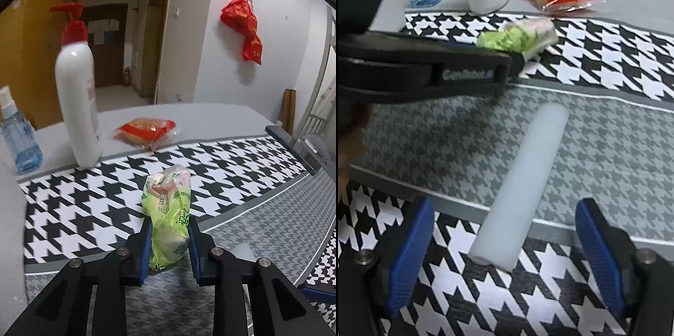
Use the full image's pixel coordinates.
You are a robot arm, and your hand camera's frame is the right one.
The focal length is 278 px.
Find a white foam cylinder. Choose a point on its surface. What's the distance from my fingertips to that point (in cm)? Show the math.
Where the fingertips would meet: at (506, 206), depth ~ 12.9 cm
White foam cylinder: at (526, 180), depth ~ 14.7 cm
Ahead = object depth - fingertip depth = 14.7 - 12.9 = 1.8 cm
Right of the fingertips ~ 1.1 cm
Down from the fingertips ~ -0.9 cm
Distance = sqrt(ahead**2 + right**2 + down**2) = sqrt(1.8**2 + 1.1**2 + (-0.9)**2) = 2.3 cm
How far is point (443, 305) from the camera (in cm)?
11.4
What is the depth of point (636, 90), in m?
0.20
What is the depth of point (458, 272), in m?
0.12
